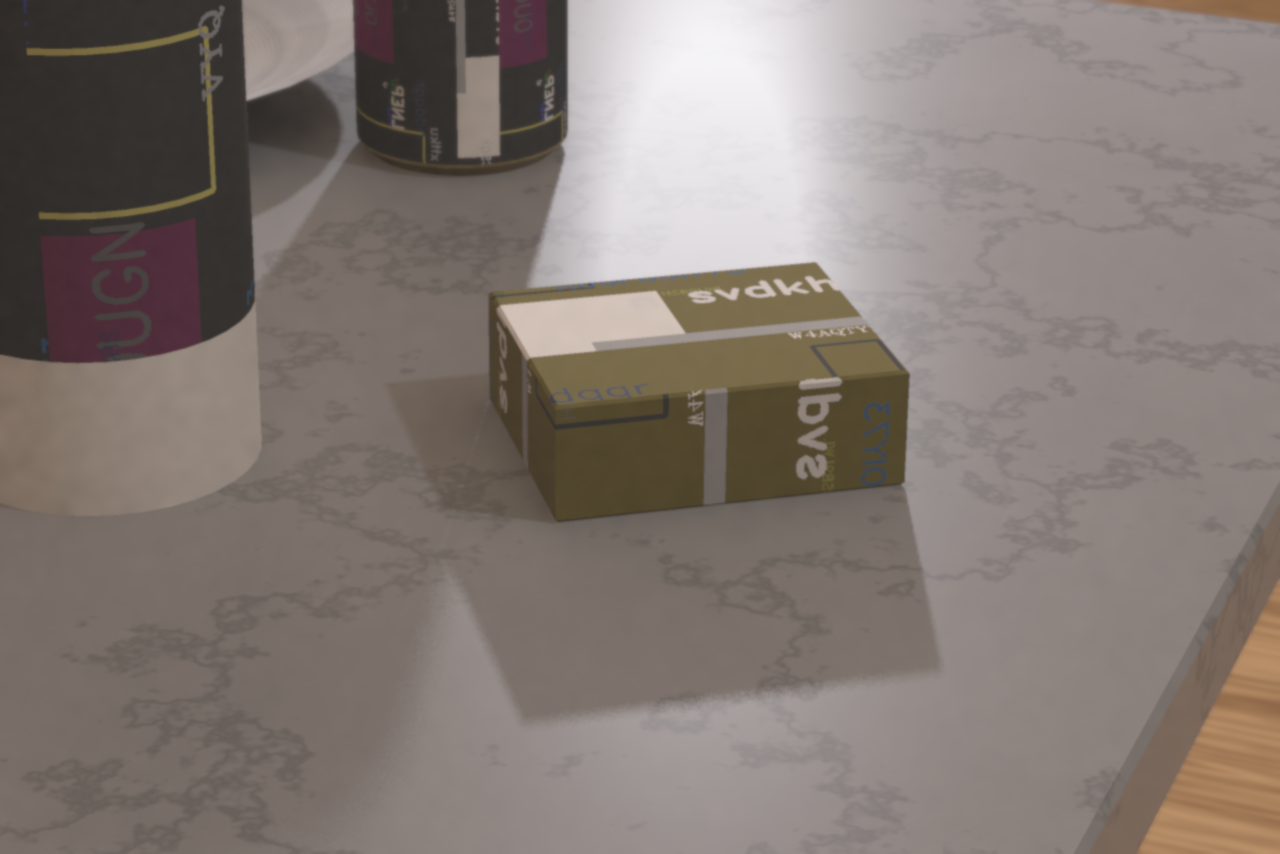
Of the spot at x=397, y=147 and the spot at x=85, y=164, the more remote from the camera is the spot at x=397, y=147.
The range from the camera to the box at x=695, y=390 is 76.5 cm.
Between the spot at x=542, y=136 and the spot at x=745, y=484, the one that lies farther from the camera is the spot at x=542, y=136.
